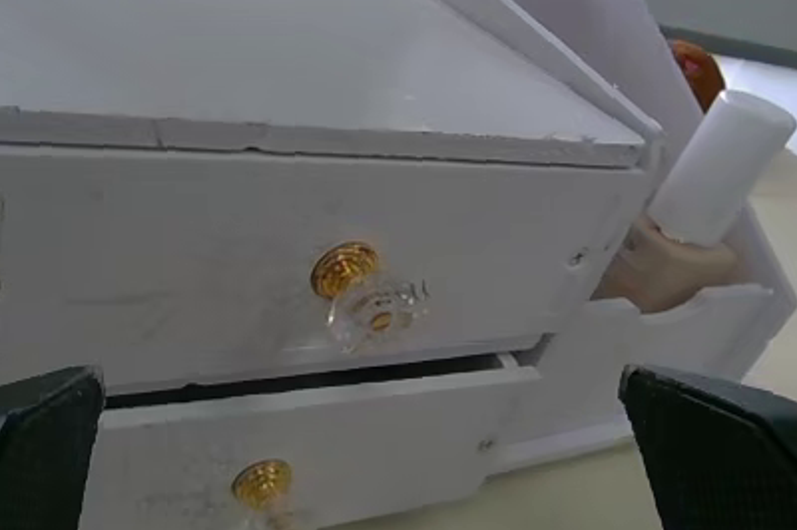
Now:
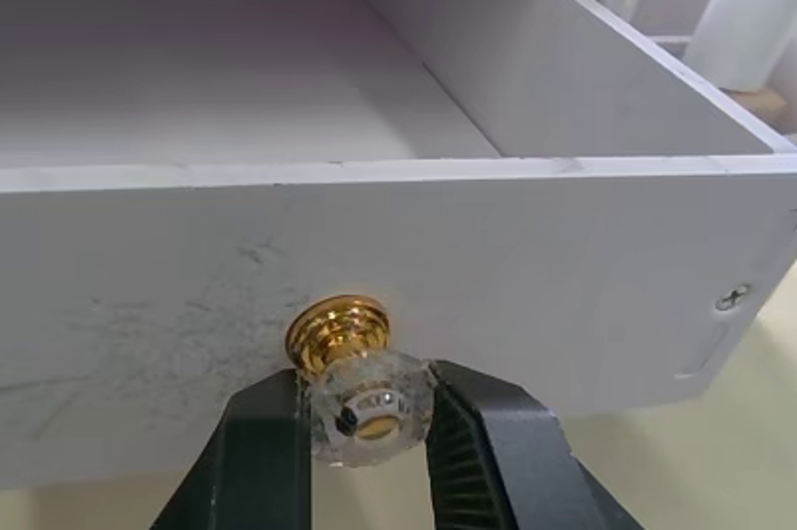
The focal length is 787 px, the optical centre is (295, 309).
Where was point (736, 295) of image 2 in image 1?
moved
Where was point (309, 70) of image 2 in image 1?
hidden
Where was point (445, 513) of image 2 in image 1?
on the gripper
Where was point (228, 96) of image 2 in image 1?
hidden
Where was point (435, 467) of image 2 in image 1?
on the gripper
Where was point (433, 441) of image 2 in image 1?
on the gripper
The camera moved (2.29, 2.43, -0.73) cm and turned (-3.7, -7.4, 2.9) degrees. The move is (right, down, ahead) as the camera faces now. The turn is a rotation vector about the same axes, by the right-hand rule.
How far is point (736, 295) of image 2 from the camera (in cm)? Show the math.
Match in image 1: it moved, so can't triangulate
Depth ≈ 11.9 cm
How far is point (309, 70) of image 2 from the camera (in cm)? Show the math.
Match in image 1: hidden, so can't triangulate
Depth ≈ 19.6 cm
